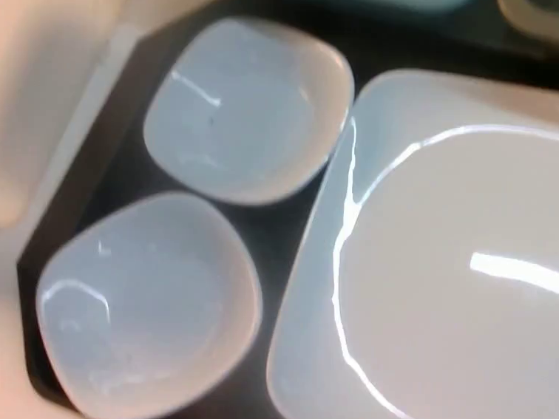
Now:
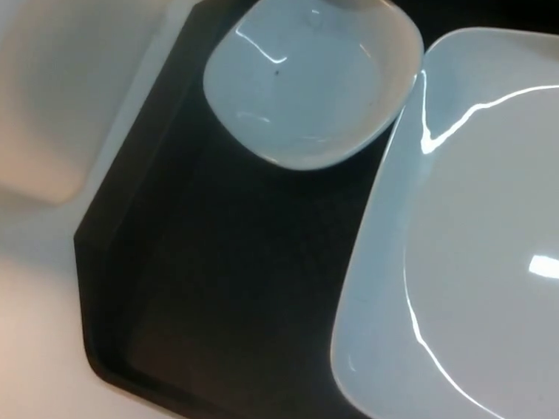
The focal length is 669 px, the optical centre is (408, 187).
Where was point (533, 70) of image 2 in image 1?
[460, 111]
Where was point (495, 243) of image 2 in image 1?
[422, 271]
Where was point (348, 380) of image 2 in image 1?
[284, 400]
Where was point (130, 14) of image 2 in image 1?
[74, 46]
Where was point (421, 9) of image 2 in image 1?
[357, 49]
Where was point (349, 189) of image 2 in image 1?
[288, 219]
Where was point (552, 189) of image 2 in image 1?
[475, 222]
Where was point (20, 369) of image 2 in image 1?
out of view
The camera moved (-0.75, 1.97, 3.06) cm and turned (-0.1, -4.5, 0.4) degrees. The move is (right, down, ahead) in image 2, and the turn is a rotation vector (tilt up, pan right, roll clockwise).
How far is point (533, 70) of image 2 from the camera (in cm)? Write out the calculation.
Match in image 1: (460, 111)
Lens distortion: small
Without the rotation = (460, 111) rotated by (0.1, 4.5, -0.4) degrees = (513, 109)
Parallax in y = 109 − 70 = 39 px
Pixels from centre = 109 − 187 = -78 px
Depth = (focal length × move down − pixels from centre × move ahead) ÷ parallax = (669 × 1.97 − (-78) × 3.06) ÷ 39 = (1317.93 − (-238.68)) ÷ 39 = 1556.61 ÷ 39 = 39.9 cm
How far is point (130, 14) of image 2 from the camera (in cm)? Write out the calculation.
Match in image 1: (74, 46)
Lens distortion: small
Without the rotation = (74, 46) rotated by (0.1, 4.5, -0.4) degrees = (136, 52)
Parallax in y = 52 − 14 = 38 px
Pixels from centre = 52 − 187 = -135 px
Depth = (focal length × move down − pixels from centre × move ahead) ÷ parallax = (669 × 1.97 − (-135) × 3.06) ÷ 38 = (1317.93 − (-413.1)) ÷ 38 = 1731.03 ÷ 38 = 45.6 cm
